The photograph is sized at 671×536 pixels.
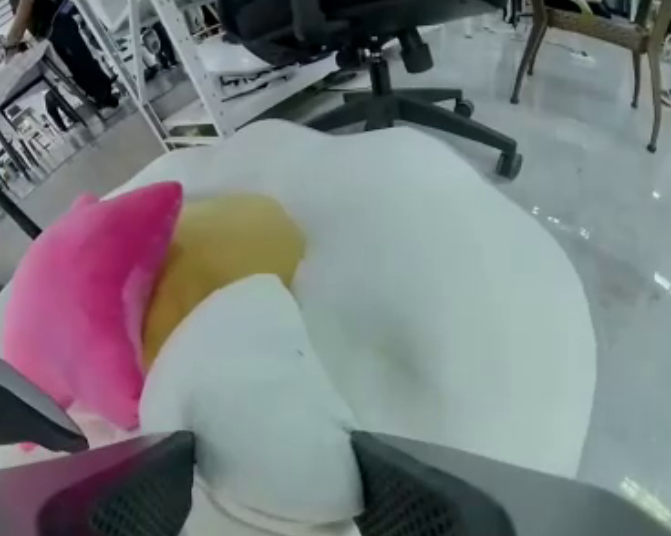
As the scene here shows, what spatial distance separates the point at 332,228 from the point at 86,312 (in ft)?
0.798

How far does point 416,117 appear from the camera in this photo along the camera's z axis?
68.4 cm

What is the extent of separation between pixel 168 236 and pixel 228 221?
0.267 ft

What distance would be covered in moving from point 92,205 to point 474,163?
0.813 m

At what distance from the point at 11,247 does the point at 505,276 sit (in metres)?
1.556

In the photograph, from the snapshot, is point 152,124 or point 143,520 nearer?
point 143,520

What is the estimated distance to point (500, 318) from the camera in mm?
165

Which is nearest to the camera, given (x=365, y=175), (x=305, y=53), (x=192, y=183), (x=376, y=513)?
(x=376, y=513)

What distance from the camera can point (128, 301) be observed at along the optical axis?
0.706ft

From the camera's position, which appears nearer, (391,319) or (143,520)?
(143,520)

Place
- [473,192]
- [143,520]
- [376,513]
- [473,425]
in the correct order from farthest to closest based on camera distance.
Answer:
[473,192] > [473,425] > [376,513] > [143,520]

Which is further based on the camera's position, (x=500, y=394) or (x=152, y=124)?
(x=152, y=124)

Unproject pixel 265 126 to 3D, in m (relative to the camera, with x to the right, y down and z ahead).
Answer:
(-0.114, -0.251, 0.454)

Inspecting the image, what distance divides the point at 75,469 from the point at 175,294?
27.0 centimetres

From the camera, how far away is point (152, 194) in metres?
0.250

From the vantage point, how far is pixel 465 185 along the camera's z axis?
0.252m

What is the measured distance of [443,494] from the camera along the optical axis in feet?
0.166

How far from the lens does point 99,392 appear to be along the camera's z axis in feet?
0.504

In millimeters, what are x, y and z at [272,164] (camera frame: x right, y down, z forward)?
(-86, -151, 386)

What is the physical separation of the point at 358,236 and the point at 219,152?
35.4 cm

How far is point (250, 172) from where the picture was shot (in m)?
0.393

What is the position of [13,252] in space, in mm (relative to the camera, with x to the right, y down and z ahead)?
(-1353, -110, 694)

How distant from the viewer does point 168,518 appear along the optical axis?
6.1cm
